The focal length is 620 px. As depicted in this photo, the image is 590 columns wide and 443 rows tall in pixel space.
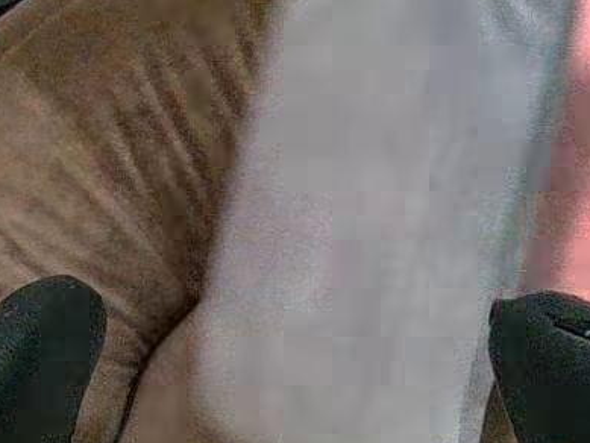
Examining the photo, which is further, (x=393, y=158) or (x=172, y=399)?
(x=172, y=399)

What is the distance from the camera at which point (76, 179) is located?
0.618 m

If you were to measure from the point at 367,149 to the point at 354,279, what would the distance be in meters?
0.089

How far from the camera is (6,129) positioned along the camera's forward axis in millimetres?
590

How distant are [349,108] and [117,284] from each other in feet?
1.113

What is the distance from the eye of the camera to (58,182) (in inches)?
23.84

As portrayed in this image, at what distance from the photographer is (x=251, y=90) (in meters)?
0.677

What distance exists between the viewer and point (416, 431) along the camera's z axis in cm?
40.8

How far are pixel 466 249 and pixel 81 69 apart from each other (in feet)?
1.441

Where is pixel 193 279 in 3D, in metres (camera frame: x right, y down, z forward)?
(-0.120, 0.070, 0.723)

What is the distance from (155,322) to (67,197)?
180 millimetres

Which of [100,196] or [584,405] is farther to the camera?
[100,196]

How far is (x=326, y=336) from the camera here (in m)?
0.439

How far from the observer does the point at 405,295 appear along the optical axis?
16.12 inches

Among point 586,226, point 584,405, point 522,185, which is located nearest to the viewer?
point 584,405

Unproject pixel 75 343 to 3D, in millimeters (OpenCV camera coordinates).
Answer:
(-30, 17, 82)

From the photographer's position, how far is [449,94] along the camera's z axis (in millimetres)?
401

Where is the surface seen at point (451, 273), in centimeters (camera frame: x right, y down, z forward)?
(9.8, 3.4, 39.7)

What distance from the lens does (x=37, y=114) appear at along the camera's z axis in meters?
0.608

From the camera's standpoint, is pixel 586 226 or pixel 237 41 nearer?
pixel 586 226

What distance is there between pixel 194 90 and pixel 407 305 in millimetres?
366

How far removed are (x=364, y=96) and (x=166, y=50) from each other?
0.302 metres

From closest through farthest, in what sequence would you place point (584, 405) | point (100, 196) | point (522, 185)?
1. point (584, 405)
2. point (522, 185)
3. point (100, 196)
